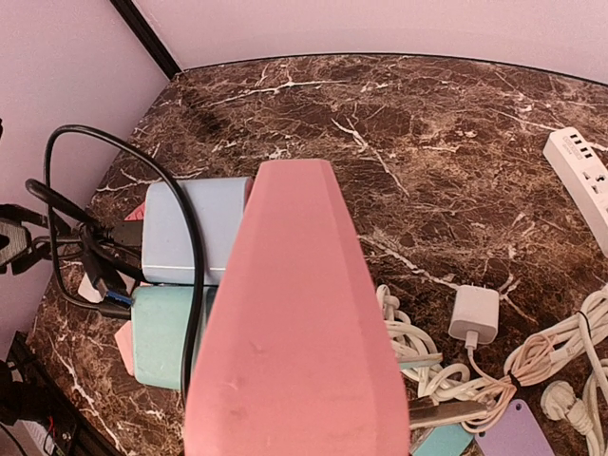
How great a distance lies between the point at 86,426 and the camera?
34.0 centimetres

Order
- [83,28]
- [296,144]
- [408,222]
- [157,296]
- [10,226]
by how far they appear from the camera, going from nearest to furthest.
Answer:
1. [157,296]
2. [10,226]
3. [408,222]
4. [296,144]
5. [83,28]

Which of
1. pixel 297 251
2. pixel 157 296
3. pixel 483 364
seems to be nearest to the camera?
pixel 297 251

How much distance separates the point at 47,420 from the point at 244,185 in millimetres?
538

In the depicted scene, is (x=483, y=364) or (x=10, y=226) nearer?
(x=10, y=226)

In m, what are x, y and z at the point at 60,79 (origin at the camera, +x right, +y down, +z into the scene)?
(-0.479, -0.304, 0.496)

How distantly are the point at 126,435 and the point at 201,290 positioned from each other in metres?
0.366

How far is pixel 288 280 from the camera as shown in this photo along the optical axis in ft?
0.207

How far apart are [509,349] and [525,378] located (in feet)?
0.191

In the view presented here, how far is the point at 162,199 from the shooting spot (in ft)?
0.390

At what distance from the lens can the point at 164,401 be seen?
327 millimetres

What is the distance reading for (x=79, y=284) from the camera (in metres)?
0.472

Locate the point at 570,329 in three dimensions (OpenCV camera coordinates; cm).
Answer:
(23.9, 8.7, 20.3)

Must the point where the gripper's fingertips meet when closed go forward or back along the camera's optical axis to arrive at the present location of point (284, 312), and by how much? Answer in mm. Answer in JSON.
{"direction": "back", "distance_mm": 38}

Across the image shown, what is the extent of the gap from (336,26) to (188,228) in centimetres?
53.2

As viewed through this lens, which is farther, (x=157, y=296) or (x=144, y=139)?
(x=144, y=139)

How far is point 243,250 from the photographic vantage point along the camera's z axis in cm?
7.3

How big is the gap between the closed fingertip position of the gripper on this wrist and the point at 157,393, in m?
0.329

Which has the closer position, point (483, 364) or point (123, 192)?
point (483, 364)

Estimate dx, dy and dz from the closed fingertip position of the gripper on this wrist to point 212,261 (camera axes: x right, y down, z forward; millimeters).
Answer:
(-30, -40, 20)

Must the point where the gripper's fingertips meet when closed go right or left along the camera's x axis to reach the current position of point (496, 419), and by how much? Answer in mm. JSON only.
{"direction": "right", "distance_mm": 151}

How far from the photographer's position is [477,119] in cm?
36.8

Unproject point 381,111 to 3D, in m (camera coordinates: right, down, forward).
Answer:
(0.120, -0.163, 0.425)

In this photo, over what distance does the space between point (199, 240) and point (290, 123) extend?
0.392 meters

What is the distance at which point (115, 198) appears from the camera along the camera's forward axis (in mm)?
542

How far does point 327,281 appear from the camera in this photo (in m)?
0.063

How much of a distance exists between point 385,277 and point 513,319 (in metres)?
0.138
